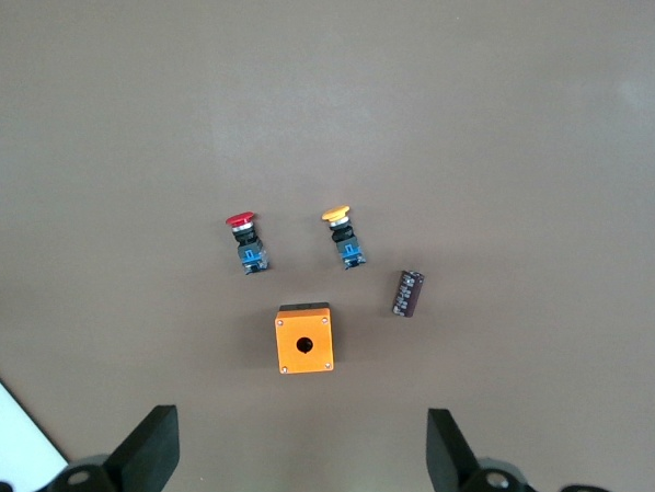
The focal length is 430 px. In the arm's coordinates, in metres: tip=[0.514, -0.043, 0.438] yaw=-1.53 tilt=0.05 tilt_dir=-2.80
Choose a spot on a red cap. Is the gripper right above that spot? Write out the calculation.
Red cap: at (242, 218)
Going straight down, the gripper lands at: (318, 256)
Gap right in the picture ≈ -0.100 m
Gap up in the picture ≈ 0.056 m
Picture right, in the arm's axes = (cos(yaw), sin(yaw)) = (cos(-1.53), sin(-1.53)) = (0.041, -0.999)
Picture up, in the arm's axes = (-sin(yaw), cos(yaw)) = (0.999, 0.041)
Move = gap right × picture right + gap up × picture up = -0.100 × (0.041, -0.999) + 0.056 × (0.999, 0.041) = (0.052, 0.102) m
Goal = tip + move = (0.514, -0.043) + (0.052, 0.102) = (0.566, 0.059) m
Length of the move = √(0.052² + 0.102²) = 0.114 m
Lined up (within 0.02 m)? 0.114 ≥ 0.02, so no
